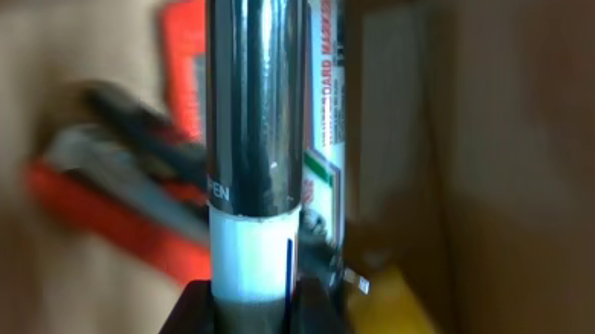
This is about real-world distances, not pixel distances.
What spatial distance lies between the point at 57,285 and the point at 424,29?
0.495 ft

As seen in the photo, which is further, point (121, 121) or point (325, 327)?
point (121, 121)

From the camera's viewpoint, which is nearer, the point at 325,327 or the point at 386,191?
the point at 325,327

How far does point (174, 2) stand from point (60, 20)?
0.118 ft

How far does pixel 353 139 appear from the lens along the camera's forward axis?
16.4cm

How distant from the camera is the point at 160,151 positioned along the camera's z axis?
0.13 m

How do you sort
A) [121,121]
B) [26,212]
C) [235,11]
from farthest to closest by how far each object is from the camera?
[26,212]
[121,121]
[235,11]

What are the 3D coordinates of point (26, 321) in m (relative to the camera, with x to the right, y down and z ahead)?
(-0.098, 0.056, 0.172)

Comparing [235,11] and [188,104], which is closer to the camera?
[235,11]

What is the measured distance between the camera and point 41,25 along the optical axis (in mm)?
142

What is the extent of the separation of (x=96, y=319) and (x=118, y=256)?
0.087 ft

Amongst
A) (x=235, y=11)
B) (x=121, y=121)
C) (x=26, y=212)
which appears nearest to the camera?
(x=235, y=11)

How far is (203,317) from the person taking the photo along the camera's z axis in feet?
0.25

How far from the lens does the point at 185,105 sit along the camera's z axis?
0.469ft

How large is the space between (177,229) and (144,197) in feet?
0.04

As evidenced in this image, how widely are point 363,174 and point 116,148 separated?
8.0cm

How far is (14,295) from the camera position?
16.9 centimetres

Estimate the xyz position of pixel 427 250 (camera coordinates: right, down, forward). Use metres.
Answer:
(0.044, 0.028, 0.179)

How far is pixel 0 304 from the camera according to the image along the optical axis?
0.556 ft

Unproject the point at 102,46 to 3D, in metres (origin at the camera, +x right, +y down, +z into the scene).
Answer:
(-0.060, -0.037, 0.145)

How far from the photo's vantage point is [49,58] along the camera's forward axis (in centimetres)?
14.5

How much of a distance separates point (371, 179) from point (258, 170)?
10.1cm

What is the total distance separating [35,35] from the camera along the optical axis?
0.14 m
